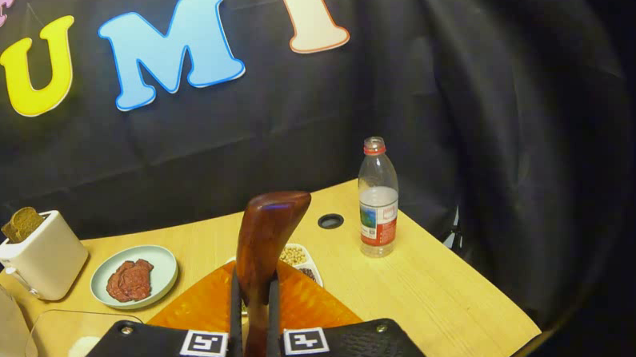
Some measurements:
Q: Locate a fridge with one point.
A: fridge not visible
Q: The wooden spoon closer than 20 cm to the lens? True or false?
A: true
